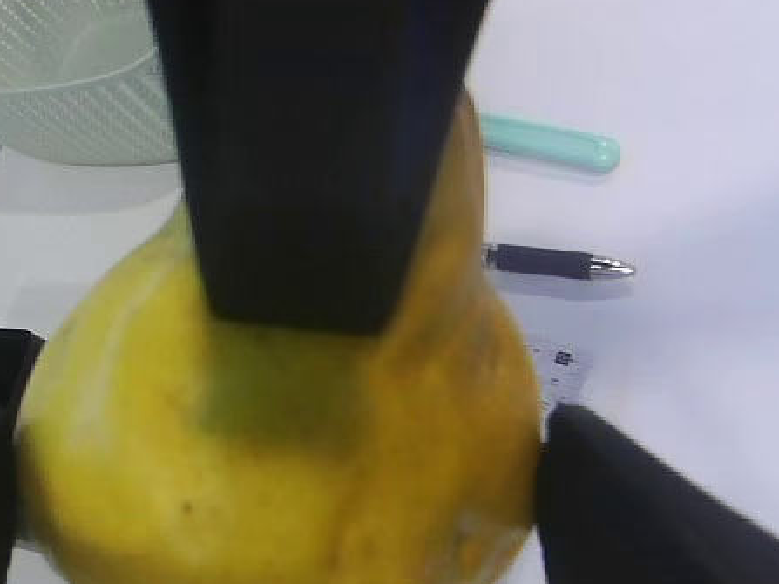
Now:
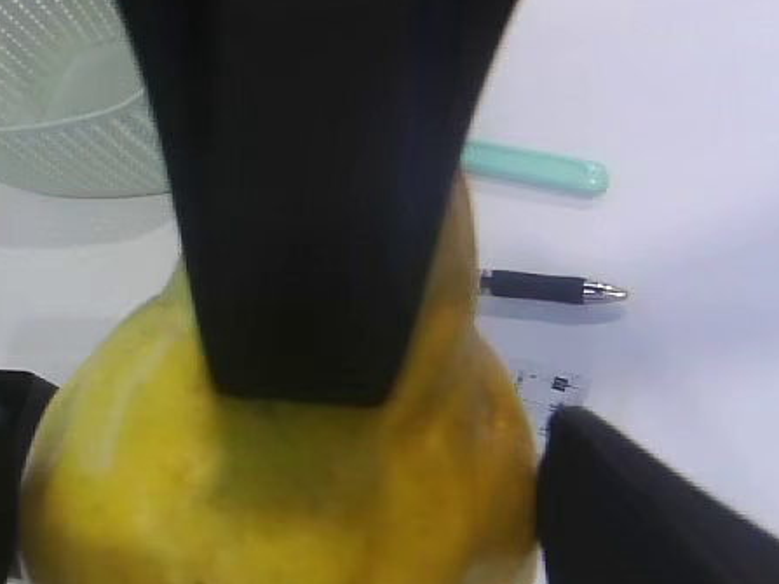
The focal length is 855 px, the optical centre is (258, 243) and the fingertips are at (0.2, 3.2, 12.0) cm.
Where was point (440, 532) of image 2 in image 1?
[434, 467]
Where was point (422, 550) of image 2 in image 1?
[415, 483]
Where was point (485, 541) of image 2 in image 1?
[481, 482]
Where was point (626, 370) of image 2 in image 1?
[630, 346]
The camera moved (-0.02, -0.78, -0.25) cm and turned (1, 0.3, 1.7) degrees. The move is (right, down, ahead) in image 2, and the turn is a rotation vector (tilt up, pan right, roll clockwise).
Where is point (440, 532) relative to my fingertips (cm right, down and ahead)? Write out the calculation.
Same point in image 1: (434, 467)
Lens distortion: small
Without the rotation = (434, 467) rotated by (-1, -0.3, -1.7) degrees = (437, 477)
Shift in y = 477 - 532 = -55 px
Pixels from centre = 477 - 243 = 234 px
Depth = (focal length * move down - pixels from centre * move ahead) / shift = (855 * (-0.78) - 234 * (-0.25)) / (-55) = (-666.9 - (-58.5)) / (-55) = -608.4 / (-55) = 11.1 cm
Right of the camera = (x - centre x) * depth / focal length = (440 - 258) * 11.1 / 855 = 2.4 cm
Down from the camera = (y - centre y) * depth / focal length = (532 - 243) * 11.1 / 855 = 3.8 cm
Offset = (right, down, depth) - fingertips = (2.4, 3.8, 11.1) - (0.2, 3.2, 12.0) = (2.2, 0.6, -0.9) cm
Between the fingers? maybe
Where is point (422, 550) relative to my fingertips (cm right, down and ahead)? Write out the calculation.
Same point in image 1: (415, 483)
Lens distortion: small
Without the rotation = (415, 483) rotated by (-1, -0.3, -1.7) degrees = (418, 494)
Shift in y = 494 - 550 = -56 px
Pixels from centre = 494 - 243 = 251 px
Depth = (focal length * move down - pixels from centre * move ahead) / shift = (855 * (-0.78) - 251 * (-0.25)) / (-56) = (-666.9 - (-62.75)) / (-56) = -604.15 / (-56) = 10.8 cm
Right of the camera = (x - centre x) * depth / focal length = (422 - 258) * 10.8 / 855 = 2.1 cm
Down from the camera = (y - centre y) * depth / focal length = (550 - 243) * 10.8 / 855 = 3.9 cm
Offset = (right, down, depth) - fingertips = (2.1, 3.9, 10.8) - (0.2, 3.2, 12.0) = (1.9, 0.7, -1.2) cm
Between the fingers? yes
